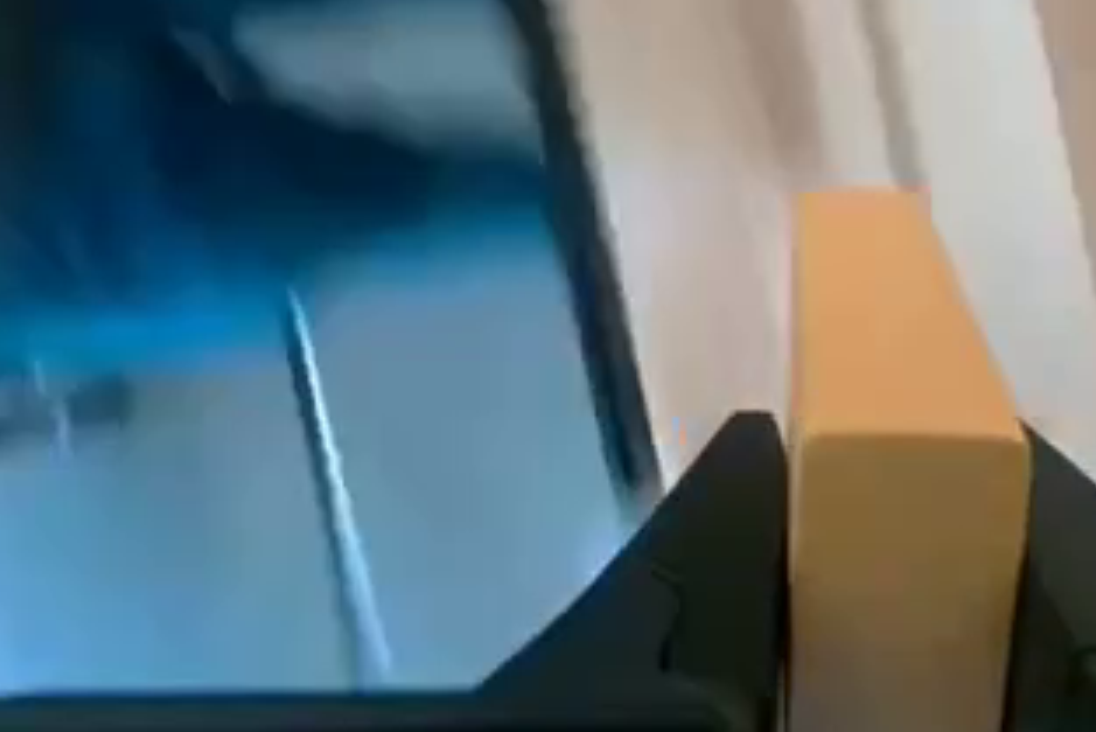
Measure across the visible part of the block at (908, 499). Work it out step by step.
Actual span ≈ 1.5 cm
Edges: (789, 499), (1027, 499)
Span in pixels = 1027 - 789 = 238 px
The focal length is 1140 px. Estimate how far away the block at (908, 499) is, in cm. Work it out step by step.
Distance from the camera = focal length × actual span / span in pixels = 1140 × 1.5 / 238 = 7.2 cm
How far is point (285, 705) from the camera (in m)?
0.035
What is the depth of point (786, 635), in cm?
7.4
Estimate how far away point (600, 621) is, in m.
0.065
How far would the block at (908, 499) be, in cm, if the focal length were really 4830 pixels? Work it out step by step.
Distance from the camera = focal length × actual span / span in pixels = 4830 × 1.5 / 238 = 30.4 cm
